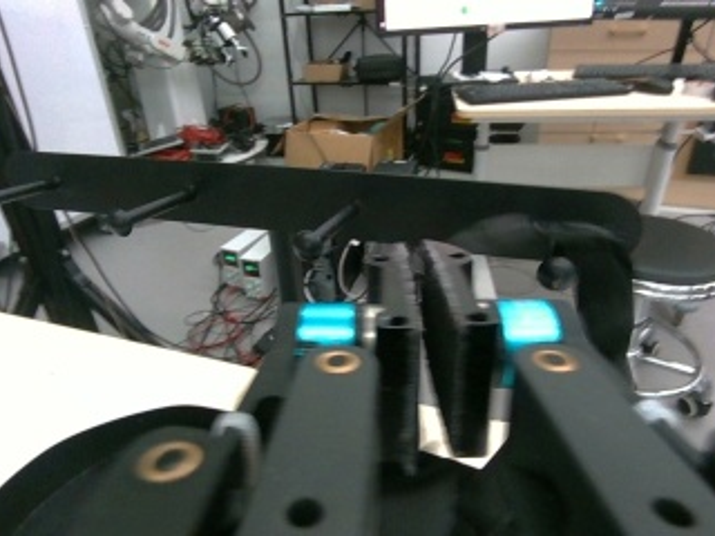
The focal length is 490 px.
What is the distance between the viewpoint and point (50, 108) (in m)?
1.85

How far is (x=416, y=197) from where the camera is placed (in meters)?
0.16

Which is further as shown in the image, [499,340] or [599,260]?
[599,260]

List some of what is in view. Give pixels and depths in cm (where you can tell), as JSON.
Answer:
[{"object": "black curved band", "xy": [606, 273]}, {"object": "black crossbar", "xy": [280, 193], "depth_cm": 17.5}]

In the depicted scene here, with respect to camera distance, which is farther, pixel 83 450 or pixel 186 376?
pixel 186 376

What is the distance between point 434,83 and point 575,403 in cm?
268.5

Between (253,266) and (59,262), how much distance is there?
1.859 ft

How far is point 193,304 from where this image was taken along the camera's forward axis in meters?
1.72

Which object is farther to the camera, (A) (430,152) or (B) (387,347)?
(A) (430,152)

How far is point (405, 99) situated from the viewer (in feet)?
8.93

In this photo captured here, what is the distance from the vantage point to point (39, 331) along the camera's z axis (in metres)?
0.45

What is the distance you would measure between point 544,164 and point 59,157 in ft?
5.39

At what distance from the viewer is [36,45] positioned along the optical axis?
1.76 meters

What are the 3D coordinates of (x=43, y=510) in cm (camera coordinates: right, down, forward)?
(-17.4, 13.5, 27.0)

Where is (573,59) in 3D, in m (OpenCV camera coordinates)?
(0.909, -0.881, 2.022)

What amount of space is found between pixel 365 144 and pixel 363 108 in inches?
31.83

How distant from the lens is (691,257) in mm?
934

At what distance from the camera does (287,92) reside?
121.97 inches
